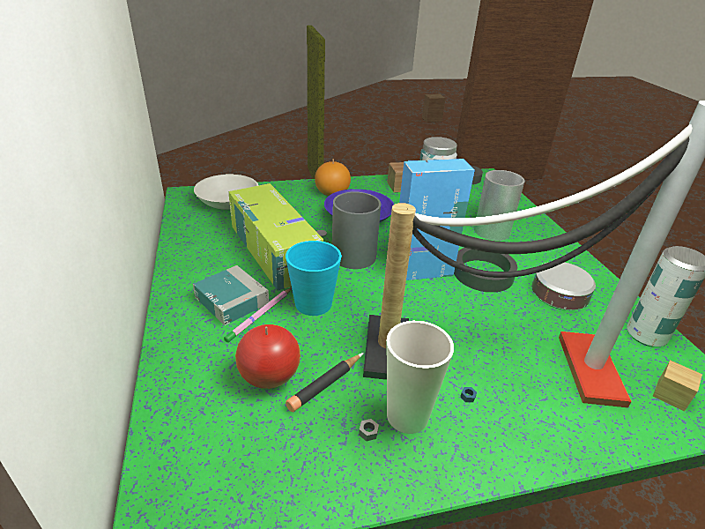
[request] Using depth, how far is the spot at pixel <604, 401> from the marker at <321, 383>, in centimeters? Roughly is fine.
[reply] 33
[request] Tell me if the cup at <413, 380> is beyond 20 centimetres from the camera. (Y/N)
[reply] Y
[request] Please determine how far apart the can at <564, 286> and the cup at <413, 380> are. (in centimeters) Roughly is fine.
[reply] 35
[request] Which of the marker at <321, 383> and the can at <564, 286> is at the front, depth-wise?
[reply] marker
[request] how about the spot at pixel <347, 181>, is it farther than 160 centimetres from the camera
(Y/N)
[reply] N
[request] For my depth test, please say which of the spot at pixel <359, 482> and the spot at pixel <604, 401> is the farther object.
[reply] spot at pixel <604, 401>
